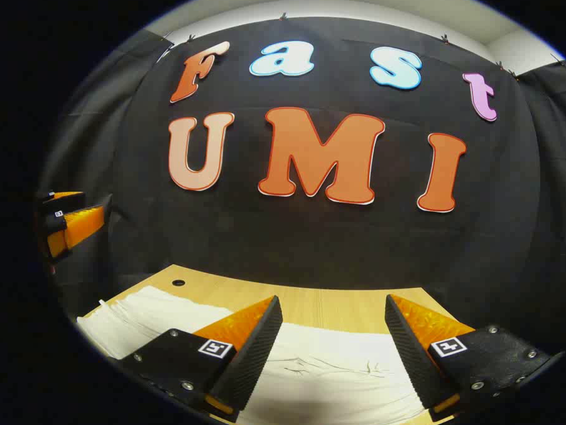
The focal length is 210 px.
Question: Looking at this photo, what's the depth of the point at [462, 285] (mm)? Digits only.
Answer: 545

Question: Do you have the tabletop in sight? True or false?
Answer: true

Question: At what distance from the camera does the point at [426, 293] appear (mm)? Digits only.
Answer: 590

